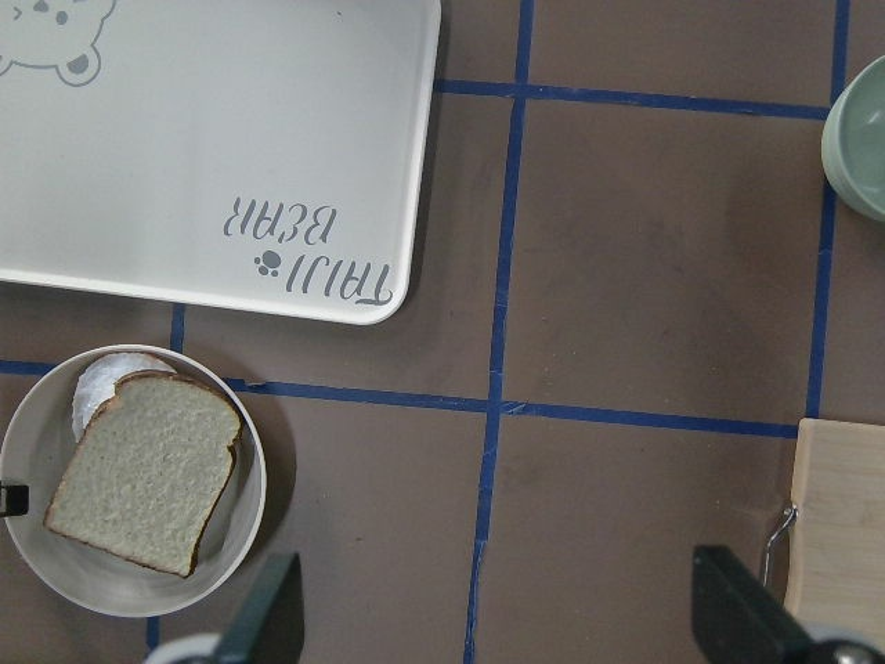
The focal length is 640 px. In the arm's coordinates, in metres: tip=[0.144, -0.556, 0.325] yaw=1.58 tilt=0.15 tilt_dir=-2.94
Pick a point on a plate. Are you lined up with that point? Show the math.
Plate: at (105, 584)
Where the gripper would land: (476, 431)
Gap right in the image: about -0.280 m
Gap up in the image: about -0.108 m
Image right, in the arm's axes = (cos(yaw), sin(yaw)) = (cos(1.58), sin(1.58)) = (-0.009, 1.000)
Image up, in the arm's axes = (-sin(yaw), cos(yaw)) = (-1.000, -0.009)
Move = gap right * image right + gap up * image up = -0.280 * (-0.009, 1.000) + (-0.108) * (-1.000, -0.009) = (0.111, -0.279) m
Goal = tip + move = (0.144, -0.556) + (0.111, -0.279) = (0.255, -0.835) m
Length of the move = sqrt(0.111^2 + (-0.279)^2) = 0.300 m
Lined up (within 0.02 m)? 0.300 >= 0.02, so no
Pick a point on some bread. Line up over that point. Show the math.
Bread: at (145, 476)
Where the gripper would land: (476, 431)
Gap right in the image: about -0.241 m
Gap up in the image: about -0.026 m
Image right, in the arm's axes = (cos(yaw), sin(yaw)) = (cos(1.58), sin(1.58)) = (-0.009, 1.000)
Image up, in the arm's axes = (-sin(yaw), cos(yaw)) = (-1.000, -0.009)
Move = gap right * image right + gap up * image up = -0.241 * (-0.009, 1.000) + (-0.026) * (-1.000, -0.009) = (0.028, -0.241) m
Goal = tip + move = (0.144, -0.556) + (0.028, -0.241) = (0.172, -0.797) m
Length of the move = sqrt(0.028^2 + (-0.241)^2) = 0.243 m
Lined up already (within 0.02 m)? 0.243 >= 0.02, so no
